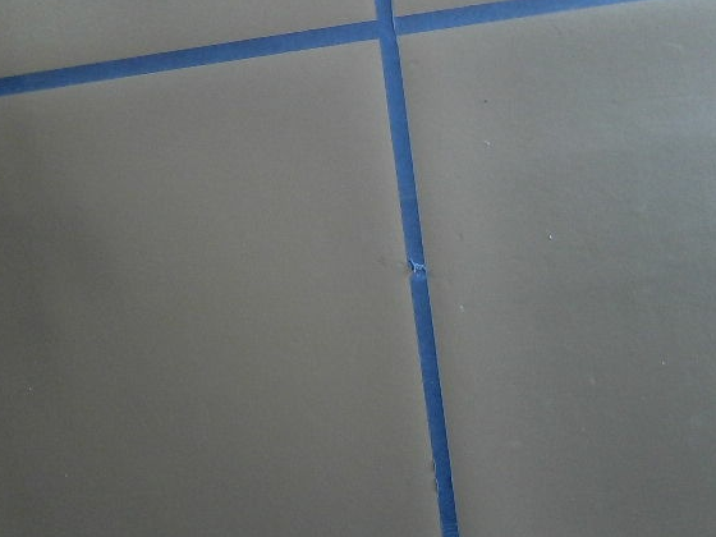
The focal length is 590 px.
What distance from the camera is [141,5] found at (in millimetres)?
326

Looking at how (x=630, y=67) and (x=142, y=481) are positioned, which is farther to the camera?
(x=142, y=481)

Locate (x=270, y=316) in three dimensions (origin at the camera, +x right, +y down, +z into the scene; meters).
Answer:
(-0.050, 0.028, 0.340)

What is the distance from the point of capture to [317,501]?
13.75 inches

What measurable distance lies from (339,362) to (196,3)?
0.21m

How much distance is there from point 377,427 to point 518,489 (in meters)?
0.09

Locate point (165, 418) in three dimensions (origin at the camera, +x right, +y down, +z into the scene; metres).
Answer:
(-0.113, 0.088, 0.346)

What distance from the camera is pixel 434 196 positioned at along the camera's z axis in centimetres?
33.3

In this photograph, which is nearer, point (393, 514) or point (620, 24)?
point (620, 24)

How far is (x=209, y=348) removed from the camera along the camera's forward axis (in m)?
0.34

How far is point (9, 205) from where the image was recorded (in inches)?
13.23

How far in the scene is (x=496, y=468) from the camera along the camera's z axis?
347mm

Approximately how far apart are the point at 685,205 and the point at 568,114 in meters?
0.08

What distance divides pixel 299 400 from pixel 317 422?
1.7 cm

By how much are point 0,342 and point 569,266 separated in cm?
33.0

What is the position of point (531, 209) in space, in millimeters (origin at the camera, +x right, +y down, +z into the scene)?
(96, -33, 334)

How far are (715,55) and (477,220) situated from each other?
0.15 metres

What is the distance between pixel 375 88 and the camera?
12.94 inches

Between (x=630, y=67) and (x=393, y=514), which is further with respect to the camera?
(x=393, y=514)

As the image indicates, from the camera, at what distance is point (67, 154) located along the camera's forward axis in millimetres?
333

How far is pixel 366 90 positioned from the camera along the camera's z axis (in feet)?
1.08
